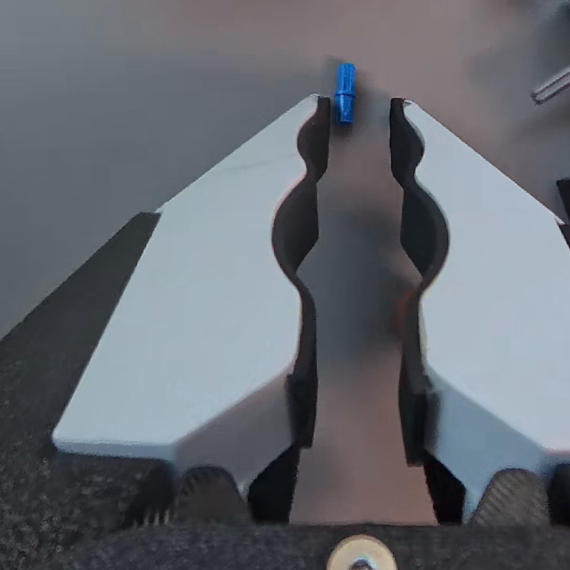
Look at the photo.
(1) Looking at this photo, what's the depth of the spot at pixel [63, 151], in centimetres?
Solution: Approximately 15.8 centimetres.
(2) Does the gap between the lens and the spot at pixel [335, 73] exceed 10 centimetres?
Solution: Yep.
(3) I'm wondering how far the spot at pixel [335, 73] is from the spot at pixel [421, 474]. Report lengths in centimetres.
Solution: Approximately 10.4 centimetres.
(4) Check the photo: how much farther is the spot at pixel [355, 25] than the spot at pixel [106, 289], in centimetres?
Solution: Approximately 5.6 centimetres.
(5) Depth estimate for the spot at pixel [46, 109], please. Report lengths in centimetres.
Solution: Approximately 15.6 centimetres.
